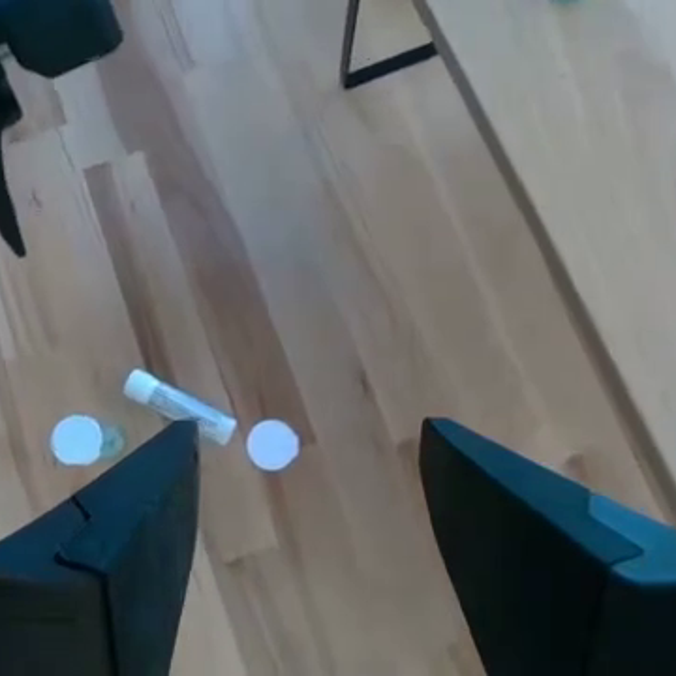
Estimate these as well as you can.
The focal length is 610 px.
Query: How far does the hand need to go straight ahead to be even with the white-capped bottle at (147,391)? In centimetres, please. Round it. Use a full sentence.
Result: Along the gripper's pointing direction, the white-capped bottle at (147,391) lies ahead of the fingertips by 26 centimetres.
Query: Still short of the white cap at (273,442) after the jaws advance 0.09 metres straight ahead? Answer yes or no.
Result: Yes.
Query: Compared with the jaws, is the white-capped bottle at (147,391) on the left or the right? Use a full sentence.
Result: To bring the tool in line with the white-capped bottle at (147,391), nudge it left.
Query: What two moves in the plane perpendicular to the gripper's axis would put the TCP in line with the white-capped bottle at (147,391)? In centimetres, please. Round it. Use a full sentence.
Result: The in-plane displacement from the gripper axis to the white-capped bottle at (147,391) amounts to 8 centimetres to the left and 11 centimetres down.
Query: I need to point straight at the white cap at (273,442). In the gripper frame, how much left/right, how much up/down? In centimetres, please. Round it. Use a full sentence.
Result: To center the white cap at (273,442) on the tool axis, the gripper moves 1 centimetre to the left and 11 centimetres down.
